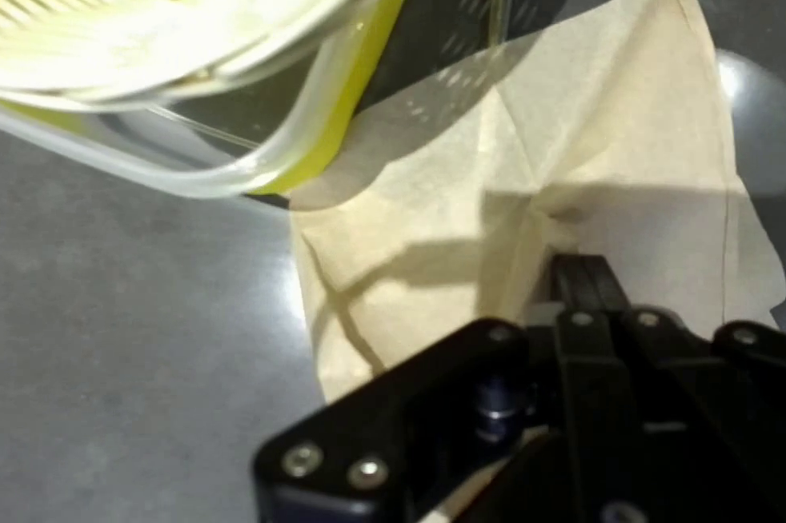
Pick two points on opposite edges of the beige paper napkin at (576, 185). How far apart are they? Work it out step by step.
Physical size ≈ 16.1 cm
Edge pixels: (299, 271), (731, 138)
Apparent size = √((731 − 299)² + (271 − 138)²) = 452 px
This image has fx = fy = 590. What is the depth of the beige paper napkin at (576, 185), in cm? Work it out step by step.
Depth = focal length × physical size / apparent size = 590 × 16.1 / 452 = 21.0 cm
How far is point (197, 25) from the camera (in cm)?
13.5
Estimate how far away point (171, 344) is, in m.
0.21
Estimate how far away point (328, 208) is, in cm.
21.2
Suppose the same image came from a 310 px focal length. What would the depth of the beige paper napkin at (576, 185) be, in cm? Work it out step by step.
Depth = focal length × physical size / apparent size = 310 × 16.1 / 452 = 11.0 cm
